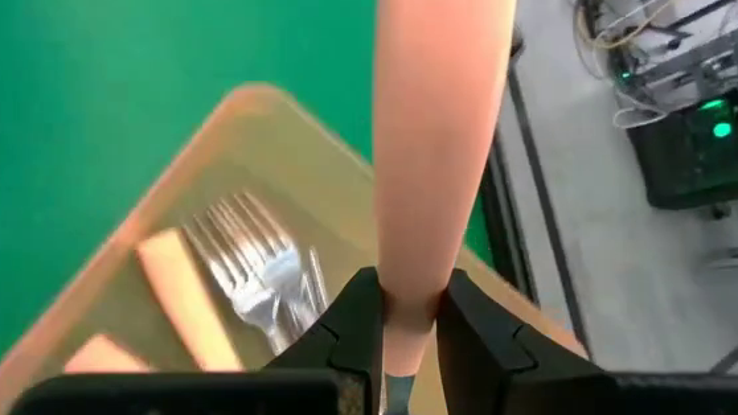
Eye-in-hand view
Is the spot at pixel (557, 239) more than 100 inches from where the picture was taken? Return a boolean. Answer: false
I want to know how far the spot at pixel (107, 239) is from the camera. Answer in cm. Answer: around 19.1 centimetres
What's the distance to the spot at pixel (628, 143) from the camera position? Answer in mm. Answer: around 2256 millimetres
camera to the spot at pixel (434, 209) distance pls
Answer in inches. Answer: around 3.2 inches
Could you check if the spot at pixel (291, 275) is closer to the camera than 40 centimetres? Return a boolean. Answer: true
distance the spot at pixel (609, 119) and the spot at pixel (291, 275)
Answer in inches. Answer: around 93.9 inches
